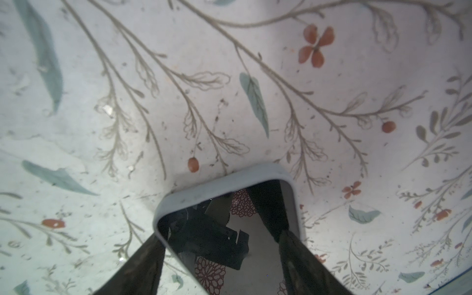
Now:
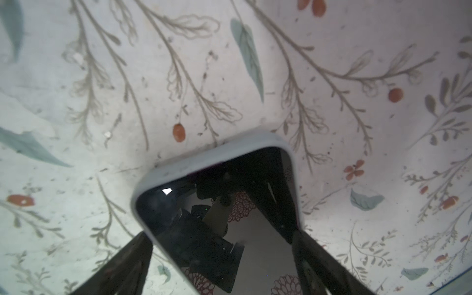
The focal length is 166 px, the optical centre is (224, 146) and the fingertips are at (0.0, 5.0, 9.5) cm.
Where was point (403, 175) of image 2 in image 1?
[397, 193]
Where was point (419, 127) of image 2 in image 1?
[411, 152]
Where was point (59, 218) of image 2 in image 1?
[86, 237]
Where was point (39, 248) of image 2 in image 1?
[67, 262]
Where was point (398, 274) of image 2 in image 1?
[395, 278]
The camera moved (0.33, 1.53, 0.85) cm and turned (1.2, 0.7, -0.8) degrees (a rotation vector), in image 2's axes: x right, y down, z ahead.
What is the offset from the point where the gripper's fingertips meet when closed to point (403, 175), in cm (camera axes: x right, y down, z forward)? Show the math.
In image 1: (397, 193)
Lens distortion: small, but non-square pixels can throw off triangulation
Depth ≈ 9.5 cm
Right of the camera = (x - centre x) × depth / focal length = (403 - 224) × 9.5 / 166 = 10.2 cm
Down from the camera = (y - centre y) × depth / focal length = (175 - 146) × 9.5 / 166 = 1.7 cm
Offset = (right, down, depth) - fingertips = (10.2, 1.7, 9.5) - (0.0, 5.0, 9.5) = (10.2, -3.3, 0.0) cm
If I closed now, would that point be between the fingertips? no
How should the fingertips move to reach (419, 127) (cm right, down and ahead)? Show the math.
In image 1: (411, 152)
Lens distortion: small
Corrected for the turn = (411, 152) rotated by (-1.2, -0.7, 0.8) degrees = (407, 158)
Disparity in y = 158 - 127 = 31 px
Pixels from centre = 158 - 146 = 12 px
Depth = (focal length × move down - pixels from centre × move ahead) / disparity = (166 × 1.53 - 12 × 0.85) / 31 = (253.98 - 10.2) / 31 = 243.78 / 31 = 7.9 cm
Right of the camera = (x - centre x) × depth / focal length = (419 - 224) × 7.9 / 166 = 9.3 cm
Down from the camera = (y - centre y) × depth / focal length = (127 - 146) × 7.9 / 166 = -0.9 cm
Offset = (right, down, depth) - fingertips = (9.3, -0.9, 7.9) - (0.0, 5.0, 9.5) = (9.3, -5.9, -1.6) cm
If I closed now, would that point be between the fingertips? no
